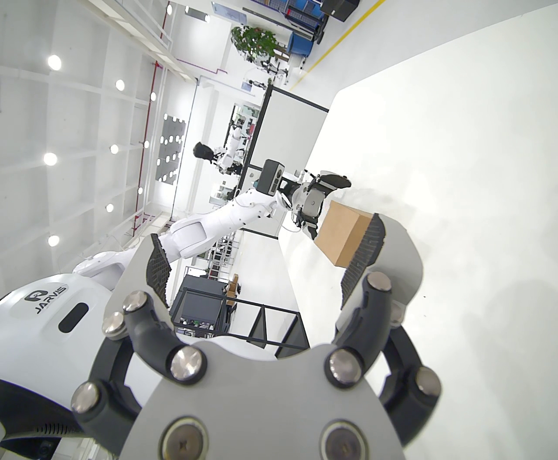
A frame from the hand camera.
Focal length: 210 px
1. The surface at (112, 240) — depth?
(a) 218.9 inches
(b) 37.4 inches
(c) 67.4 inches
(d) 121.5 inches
(a)
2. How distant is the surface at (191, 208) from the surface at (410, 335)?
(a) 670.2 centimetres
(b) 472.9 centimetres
(a)
